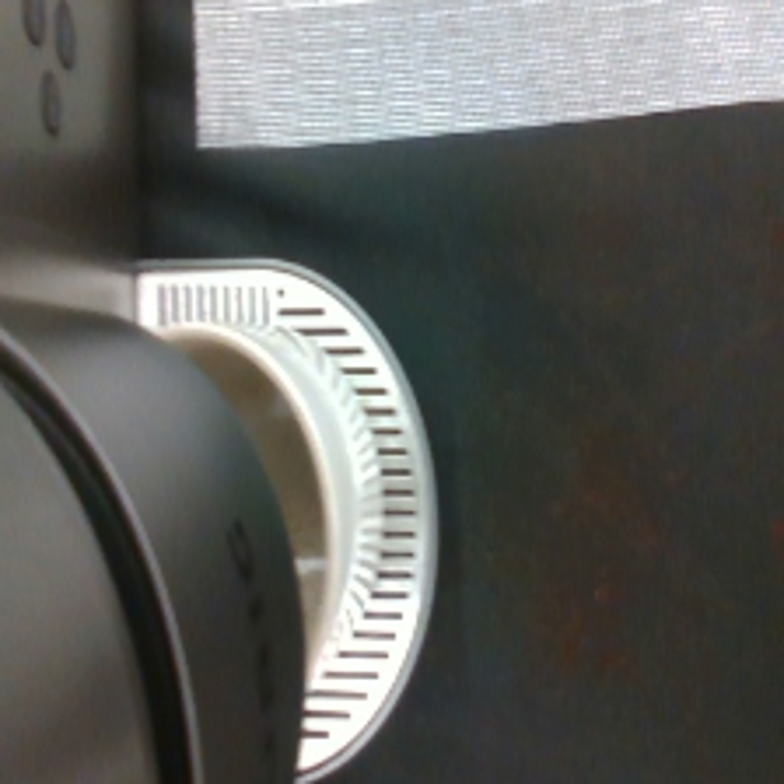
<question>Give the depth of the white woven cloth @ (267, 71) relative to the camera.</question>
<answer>39.1 cm</answer>
